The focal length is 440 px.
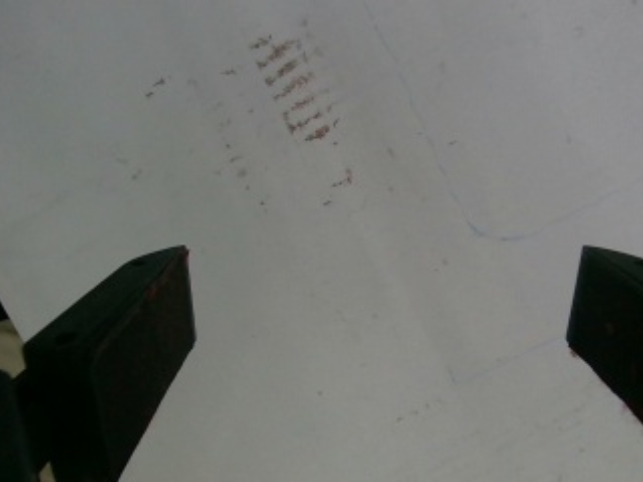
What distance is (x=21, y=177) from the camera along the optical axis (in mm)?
295

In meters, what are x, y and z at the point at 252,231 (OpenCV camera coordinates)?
(-0.045, -0.006, 0.288)

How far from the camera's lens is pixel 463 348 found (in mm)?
288

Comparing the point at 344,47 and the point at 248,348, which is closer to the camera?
the point at 344,47

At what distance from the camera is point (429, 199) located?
27.9cm

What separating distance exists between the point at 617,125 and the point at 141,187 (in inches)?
12.17

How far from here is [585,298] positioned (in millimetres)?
89

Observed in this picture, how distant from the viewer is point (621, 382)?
0.081 metres

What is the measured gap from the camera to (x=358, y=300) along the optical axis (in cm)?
28.9

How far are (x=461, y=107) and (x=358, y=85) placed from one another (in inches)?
2.61

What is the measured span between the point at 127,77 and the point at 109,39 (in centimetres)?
2.6

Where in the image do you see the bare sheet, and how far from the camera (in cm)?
(396, 332), 28.9 cm

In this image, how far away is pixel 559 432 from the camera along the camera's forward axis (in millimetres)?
289

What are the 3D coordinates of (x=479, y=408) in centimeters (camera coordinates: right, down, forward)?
(10.7, 11.4, 29.1)

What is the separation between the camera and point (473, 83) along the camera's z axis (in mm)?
270

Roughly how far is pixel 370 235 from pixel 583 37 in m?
0.182

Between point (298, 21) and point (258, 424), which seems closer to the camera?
point (298, 21)
